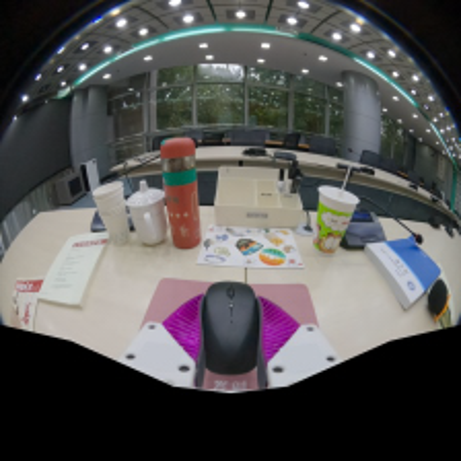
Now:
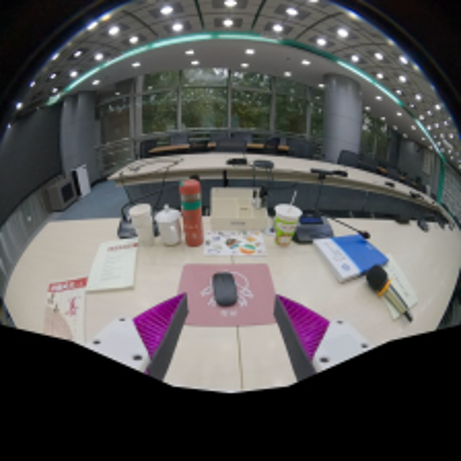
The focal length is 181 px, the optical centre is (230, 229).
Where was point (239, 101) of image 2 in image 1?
[256, 101]
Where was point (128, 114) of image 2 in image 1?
[141, 110]
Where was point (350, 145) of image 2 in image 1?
[371, 145]
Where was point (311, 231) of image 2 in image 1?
[361, 232]
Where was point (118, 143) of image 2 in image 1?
[129, 138]
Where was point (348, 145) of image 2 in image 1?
[369, 145]
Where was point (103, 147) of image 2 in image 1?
[115, 142]
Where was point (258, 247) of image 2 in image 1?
[289, 255]
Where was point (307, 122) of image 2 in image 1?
[326, 122]
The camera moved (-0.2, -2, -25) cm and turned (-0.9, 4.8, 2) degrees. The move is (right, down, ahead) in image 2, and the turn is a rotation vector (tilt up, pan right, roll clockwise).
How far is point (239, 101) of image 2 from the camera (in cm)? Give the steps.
Same point in image 1: (256, 101)
Lens distortion: too large to triangulate
Depth ≈ 418.7 cm
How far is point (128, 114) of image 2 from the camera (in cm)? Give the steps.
Same point in image 1: (141, 110)
Lens distortion: too large to triangulate
Depth ≈ 366.2 cm
